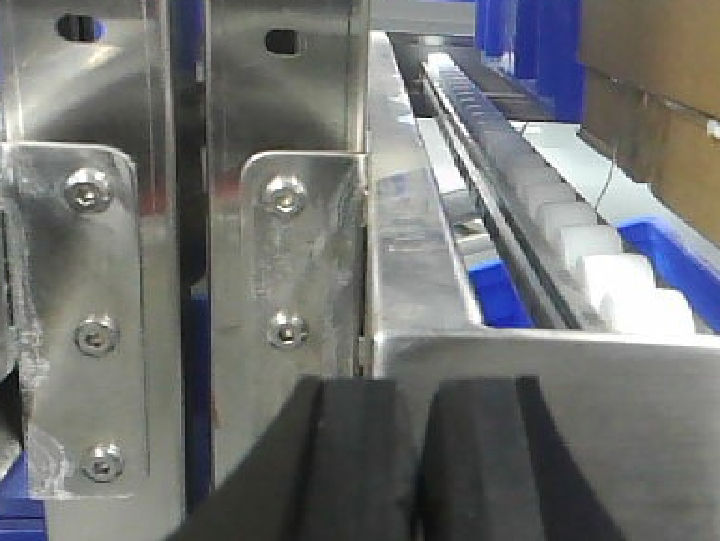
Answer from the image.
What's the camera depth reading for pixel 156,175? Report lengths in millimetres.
281 mm
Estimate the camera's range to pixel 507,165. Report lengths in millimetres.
472 mm
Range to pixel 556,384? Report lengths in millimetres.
179 mm
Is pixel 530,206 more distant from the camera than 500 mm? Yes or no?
No
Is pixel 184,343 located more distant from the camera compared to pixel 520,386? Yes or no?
Yes
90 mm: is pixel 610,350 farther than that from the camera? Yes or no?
Yes
